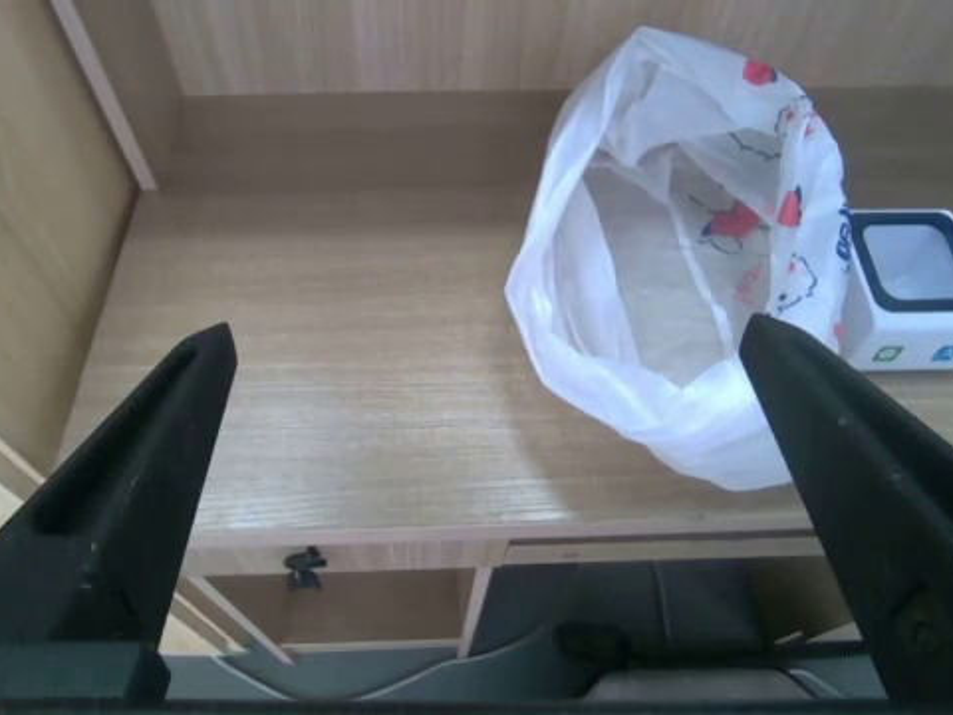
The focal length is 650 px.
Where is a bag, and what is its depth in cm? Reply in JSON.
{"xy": [687, 227], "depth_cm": 57.4}
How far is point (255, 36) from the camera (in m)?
0.627
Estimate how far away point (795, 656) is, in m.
1.061
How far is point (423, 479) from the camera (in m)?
0.442
